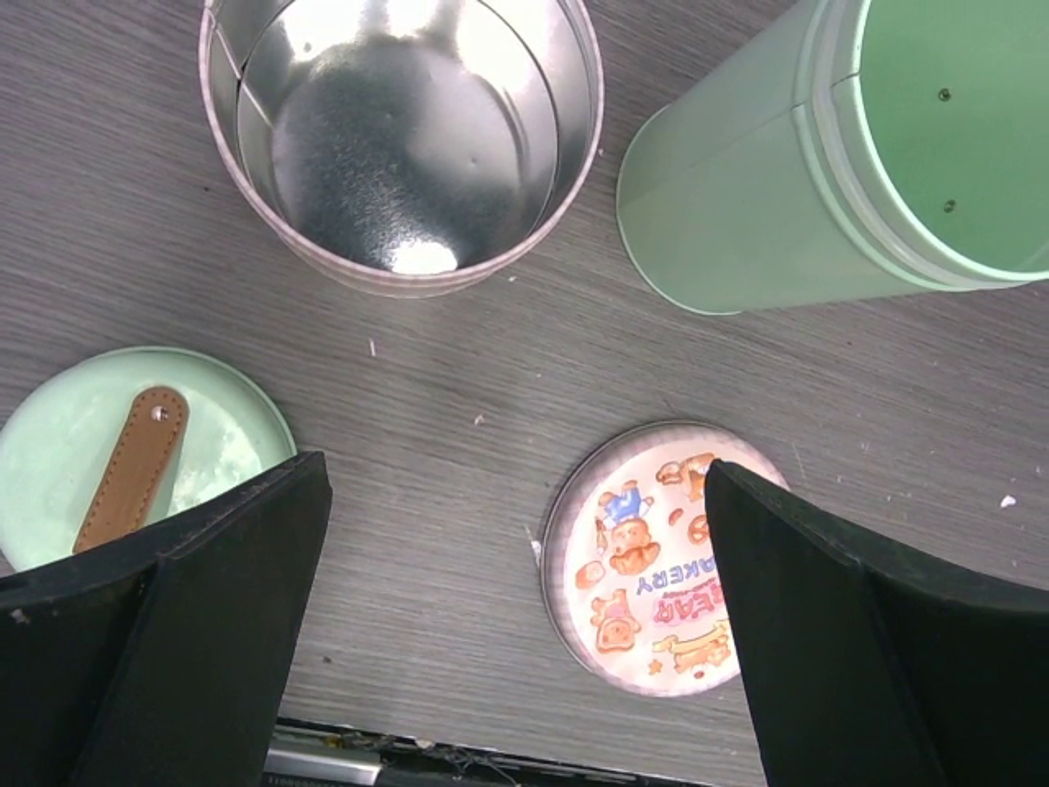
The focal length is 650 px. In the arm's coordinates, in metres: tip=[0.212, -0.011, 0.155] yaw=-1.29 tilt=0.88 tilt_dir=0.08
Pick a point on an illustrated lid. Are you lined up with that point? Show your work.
Illustrated lid: pixel (631, 589)
Spot straight below the gripper: (439, 425)
Offset right in the picture: about 0.089 m
Offset up in the picture: about -0.075 m
Picture right, in the arm's axes = (cos(yaw), sin(yaw)) = (cos(-1.29), sin(-1.29)) = (0.277, -0.961)
Picture up, in the arm's axes = (-sin(yaw), cos(yaw)) = (0.961, 0.277)
Move = offset right * picture right + offset up * picture up = 0.089 * (0.277, -0.961) + (-0.075) * (0.961, 0.277) = (-0.047, -0.106) m
Goal = tip + move = (0.212, -0.011) + (-0.047, -0.106) = (0.165, -0.117) m
Distance to move = sqrt((-0.047)^2 + (-0.106)^2) = 0.116 m
Lined up (within 0.02 m)? 0.116 >= 0.02, so no
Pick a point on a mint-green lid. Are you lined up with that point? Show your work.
Mint-green lid: pixel (59, 435)
Spot straight below the gripper: (439, 425)
Offset right in the picture: about -0.142 m
Offset up in the picture: about -0.001 m
Picture right, in the arm's axes = (cos(yaw), sin(yaw)) = (cos(-1.29), sin(-1.29)) = (0.277, -0.961)
Picture up, in the arm's axes = (-sin(yaw), cos(yaw)) = (0.961, 0.277)
Move = offset right * picture right + offset up * picture up = -0.142 * (0.277, -0.961) + (-0.001) * (0.961, 0.277) = (-0.040, 0.136) m
Goal = tip + move = (0.212, -0.011) + (-0.040, 0.136) = (0.172, 0.125) m
Distance to move = sqrt((-0.040)^2 + 0.136^2) = 0.142 m
Lined up (within 0.02 m)? 0.142 >= 0.02, so no
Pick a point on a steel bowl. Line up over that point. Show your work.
Steel bowl: pixel (410, 140)
Spot straight below the gripper: (439, 425)
Offset right in the picture: about -0.014 m
Offset up in the picture: about 0.124 m
Picture right, in the arm's axes = (cos(yaw), sin(yaw)) = (cos(-1.29), sin(-1.29)) = (0.277, -0.961)
Picture up, in the arm's axes = (-sin(yaw), cos(yaw)) = (0.961, 0.277)
Move = offset right * picture right + offset up * picture up = -0.014 * (0.277, -0.961) + 0.124 * (0.961, 0.277) = (0.115, 0.048) m
Goal = tip + move = (0.212, -0.011) + (0.115, 0.048) = (0.327, 0.037) m
Distance to move = sqrt(0.115^2 + 0.048^2) = 0.125 m
Lined up to begin with (within 0.02 m)? 0.125 >= 0.02, so no
